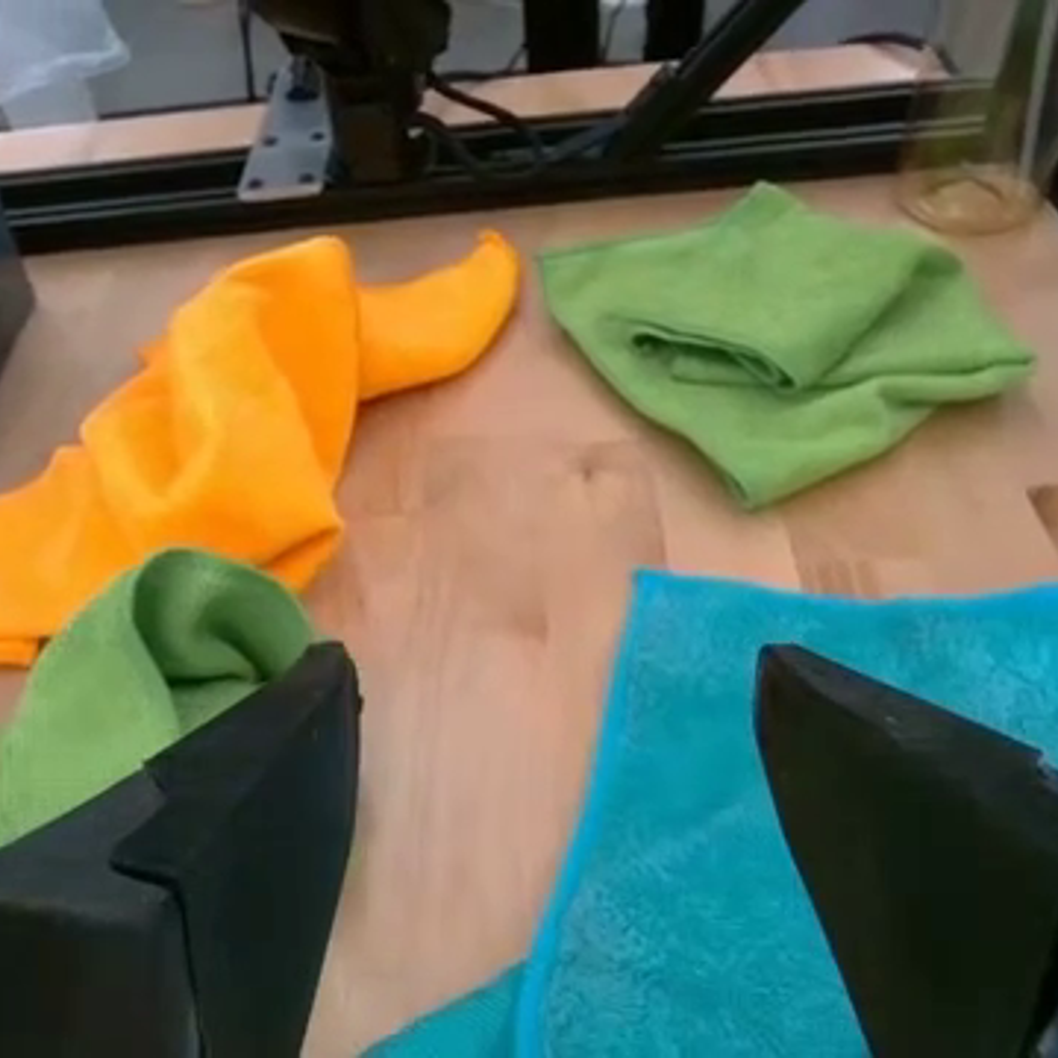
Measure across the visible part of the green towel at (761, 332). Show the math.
Real size ≈ 16.6 cm
Edge pixels: (622, 395), (946, 250)
Size in the image = √((946 − 622)² + (395 − 250)²) = 355 px
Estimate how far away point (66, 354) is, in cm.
49.9
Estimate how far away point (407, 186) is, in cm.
54.5
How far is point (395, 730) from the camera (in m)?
0.325
